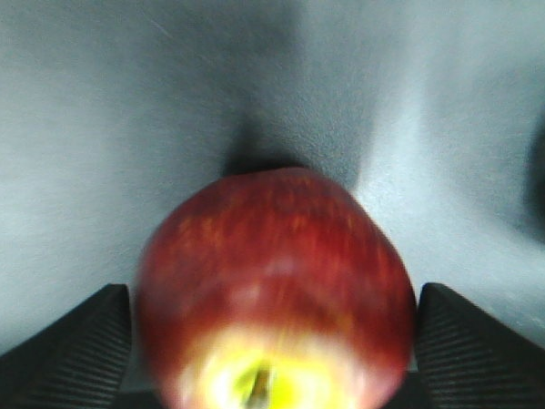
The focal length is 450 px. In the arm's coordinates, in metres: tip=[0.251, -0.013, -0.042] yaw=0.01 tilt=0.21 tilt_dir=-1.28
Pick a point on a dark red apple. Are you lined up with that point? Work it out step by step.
Dark red apple: pixel (275, 301)
Going straight down, the gripper lands at: (273, 318)
Offset right in the picture ≈ -0.002 m
Offset up in the picture ≈ 0.021 m
Picture right, in the arm's axes = (cos(yaw), sin(yaw)) = (cos(0.01), sin(0.01)) = (1.000, 0.010)
Picture up, in the arm's axes = (-sin(yaw), cos(yaw)) = (-0.010, 1.000)
Move = offset right × picture right + offset up × picture up = -0.002 × (1.000, 0.010) + 0.021 × (-0.010, 1.000) = (-0.002, 0.021) m
Target = tip + move = (0.251, -0.013) + (-0.002, 0.021) = (0.249, 0.008) m
Length of the move = √((-0.002)² + 0.021²) = 0.021 m
Lined up (within 0.02 m)? 0.021 ≥ 0.02, so no
